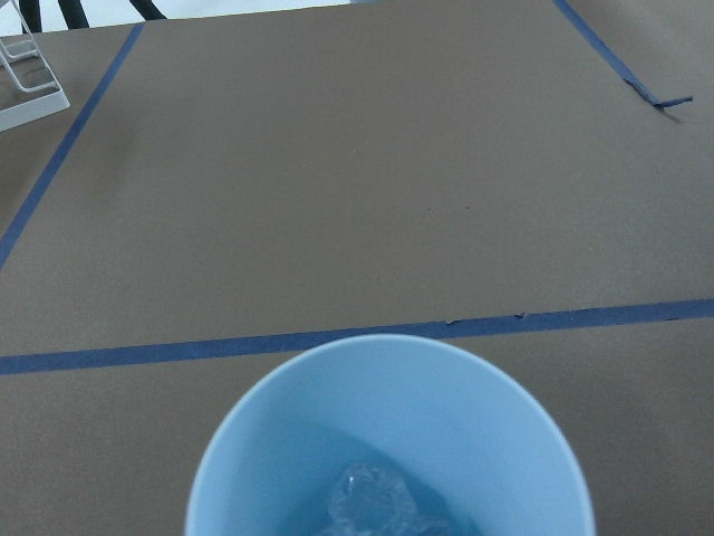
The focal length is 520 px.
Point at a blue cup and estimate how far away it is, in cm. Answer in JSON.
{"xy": [415, 404], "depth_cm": 15.5}
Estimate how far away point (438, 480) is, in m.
0.165
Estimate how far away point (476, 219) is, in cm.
28.0
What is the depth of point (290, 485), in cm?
15.6
